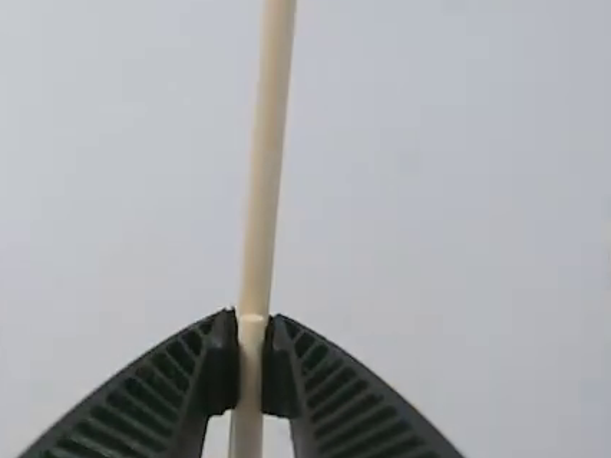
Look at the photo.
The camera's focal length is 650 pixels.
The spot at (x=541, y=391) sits 40.6 cm from the camera.
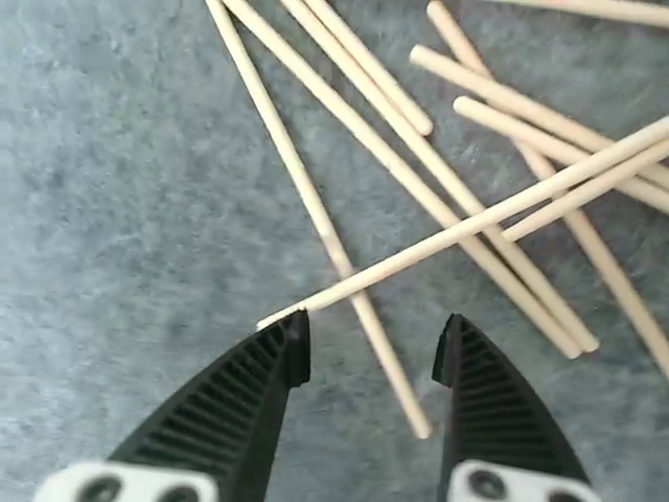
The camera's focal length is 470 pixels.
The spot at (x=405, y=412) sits 18.9 cm from the camera.
